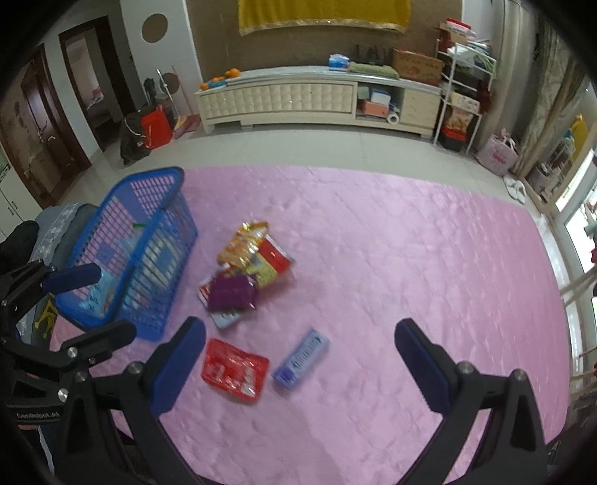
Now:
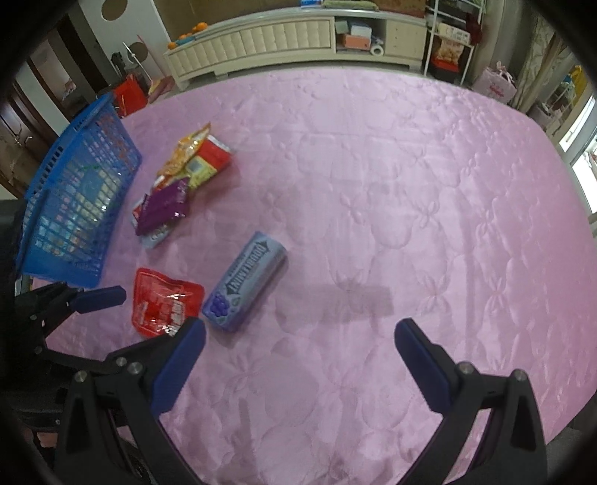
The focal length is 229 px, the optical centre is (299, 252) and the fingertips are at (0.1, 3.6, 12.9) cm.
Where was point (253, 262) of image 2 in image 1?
[311, 349]
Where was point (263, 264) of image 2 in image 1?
[317, 351]
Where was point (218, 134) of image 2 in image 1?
[272, 233]
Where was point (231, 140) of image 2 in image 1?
[284, 242]
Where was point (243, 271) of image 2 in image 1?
[303, 354]
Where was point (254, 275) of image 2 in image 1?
[311, 358]
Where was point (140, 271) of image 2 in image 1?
[213, 340]
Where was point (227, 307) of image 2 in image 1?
[291, 375]
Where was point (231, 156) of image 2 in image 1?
[287, 261]
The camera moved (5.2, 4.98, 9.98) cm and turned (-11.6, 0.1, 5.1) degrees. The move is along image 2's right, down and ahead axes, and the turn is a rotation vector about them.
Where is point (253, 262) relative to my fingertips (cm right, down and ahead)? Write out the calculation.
In image 1: (311, 349)
Lens distortion: small
With the camera's turn undone = (311, 349) rotated by (11.6, -0.1, -5.1) degrees = (316, 297)
Parallax in x = 316 - 253 = 63 px
Pixels from centre = 316 - 299 = 17 px
Depth = (focal length * move right - pixels from centre * move ahead) / parallax = (229 * 5.2 - 17 * 9.98) / 63 = (1190.8 - 169.66) / 63 = 1021.14 / 63 = 16.2 cm
Right of the camera = (x - centre x) * depth / focal length = (253 - 299) * 16.2 / 229 = -3.3 cm
Down from the camera = (y - centre y) * depth / focal length = (262 - 252) * 16.2 / 229 = 0.7 cm
Offset = (right, down, depth) - fingertips = (-3.3, 0.7, 16.2) - (0.1, 3.6, 12.9) = (-3.4, -2.9, 3.3) cm
Between the fingers? no
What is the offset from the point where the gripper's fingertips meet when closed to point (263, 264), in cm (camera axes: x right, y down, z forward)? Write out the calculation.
In image 1: (317, 351)
Lens distortion: small
With the camera's turn undone = (317, 351) rotated by (11.6, -0.1, -5.1) degrees = (322, 298)
Parallax in x = 322 - 263 = 59 px
Pixels from centre = 322 - 299 = 23 px
Depth = (focal length * move right - pixels from centre * move ahead) / parallax = (229 * 5.2 - 23 * 9.98) / 59 = (1190.8 - 229.54) / 59 = 961.26 / 59 = 16.3 cm
Right of the camera = (x - centre x) * depth / focal length = (263 - 299) * 16.3 / 229 = -2.6 cm
Down from the camera = (y - centre y) * depth / focal length = (264 - 252) * 16.3 / 229 = 0.9 cm
Offset = (right, down, depth) - fingertips = (-2.6, 0.9, 16.3) - (0.1, 3.6, 12.9) = (-2.7, -2.7, 3.4) cm
Between the fingers? no
